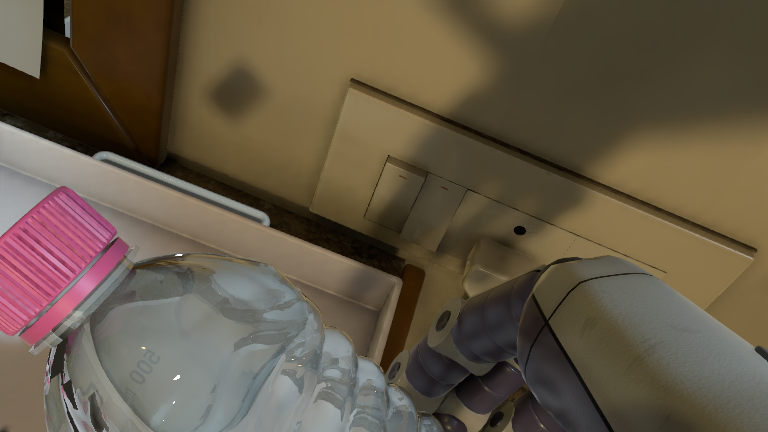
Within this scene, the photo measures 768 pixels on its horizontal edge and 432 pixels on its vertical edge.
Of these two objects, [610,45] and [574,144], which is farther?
[574,144]

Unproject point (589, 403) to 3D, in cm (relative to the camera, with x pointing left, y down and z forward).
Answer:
(-3.1, 2.9, 10.3)

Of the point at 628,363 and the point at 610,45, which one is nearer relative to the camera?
the point at 628,363

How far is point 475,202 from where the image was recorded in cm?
35.9

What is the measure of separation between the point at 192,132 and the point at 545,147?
0.20m

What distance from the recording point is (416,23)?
316 millimetres

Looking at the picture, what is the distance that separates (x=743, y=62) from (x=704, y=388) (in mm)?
246

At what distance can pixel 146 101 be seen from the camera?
1.178ft

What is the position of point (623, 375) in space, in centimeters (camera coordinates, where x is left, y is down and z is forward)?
(-3.5, 2.3, 9.9)

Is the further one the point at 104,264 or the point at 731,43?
the point at 731,43

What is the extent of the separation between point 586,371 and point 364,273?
9.83 inches

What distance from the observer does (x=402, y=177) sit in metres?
0.36

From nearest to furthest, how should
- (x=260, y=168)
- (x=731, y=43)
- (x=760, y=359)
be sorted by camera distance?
(x=760, y=359) → (x=731, y=43) → (x=260, y=168)

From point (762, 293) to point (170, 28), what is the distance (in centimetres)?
33.6

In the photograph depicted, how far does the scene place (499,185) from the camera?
1.149 feet

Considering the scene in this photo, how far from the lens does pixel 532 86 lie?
1.052ft

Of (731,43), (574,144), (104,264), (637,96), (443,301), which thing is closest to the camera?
(104,264)

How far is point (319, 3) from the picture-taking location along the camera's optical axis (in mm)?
322

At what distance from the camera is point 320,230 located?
15.94 inches

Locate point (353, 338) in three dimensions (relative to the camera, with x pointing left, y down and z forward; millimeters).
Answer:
(16, 64, 350)

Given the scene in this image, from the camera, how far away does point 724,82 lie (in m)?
0.30

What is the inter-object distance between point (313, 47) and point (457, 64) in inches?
2.86

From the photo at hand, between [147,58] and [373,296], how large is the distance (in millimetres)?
169
